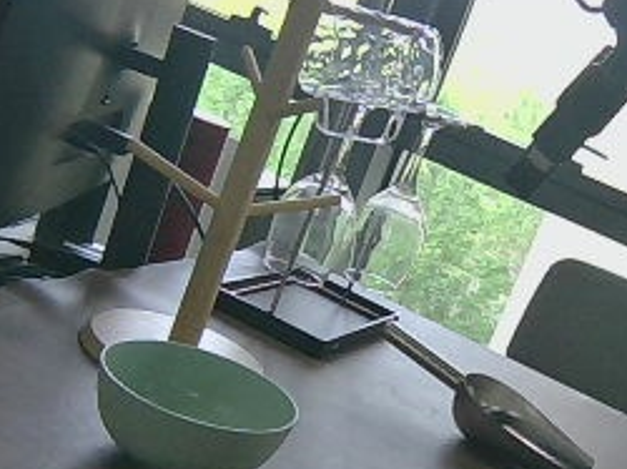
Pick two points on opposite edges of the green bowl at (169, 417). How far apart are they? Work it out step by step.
True span ~ 11.6 cm
Edges: (99, 383), (276, 447)
Span in the image = sqrt((276 - 99)**2 + (447 - 383)**2) = 188 px
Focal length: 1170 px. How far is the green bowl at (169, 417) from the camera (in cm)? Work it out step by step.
Depth = focal length * true span / span in the image = 1170 * 11.6 / 188 = 72.2 cm
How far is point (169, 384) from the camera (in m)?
0.81
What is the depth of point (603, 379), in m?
2.25
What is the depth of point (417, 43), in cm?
92.5
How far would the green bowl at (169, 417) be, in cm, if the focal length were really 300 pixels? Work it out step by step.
Depth = focal length * true span / span in the image = 300 * 11.6 / 188 = 18.5 cm
